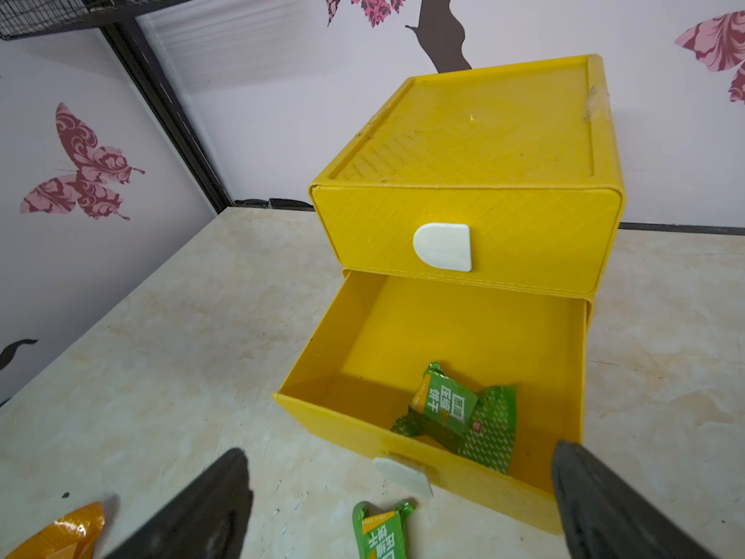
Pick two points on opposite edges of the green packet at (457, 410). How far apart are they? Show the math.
Actual size ≈ 7.2 cm
Opposite edges: (415, 394), (516, 433)
Apparent size = √((516 - 415)² + (433 - 394)²) = 108 px
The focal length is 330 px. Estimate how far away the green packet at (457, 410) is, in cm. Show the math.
Distance from the camera = focal length × actual size / apparent size = 330 × 7.2 / 108 = 22.0 cm
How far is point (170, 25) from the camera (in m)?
0.574
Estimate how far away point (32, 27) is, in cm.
45.5
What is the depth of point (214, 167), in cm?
75.3
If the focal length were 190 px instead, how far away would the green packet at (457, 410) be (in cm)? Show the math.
Distance from the camera = focal length × actual size / apparent size = 190 × 7.2 / 108 = 12.7 cm
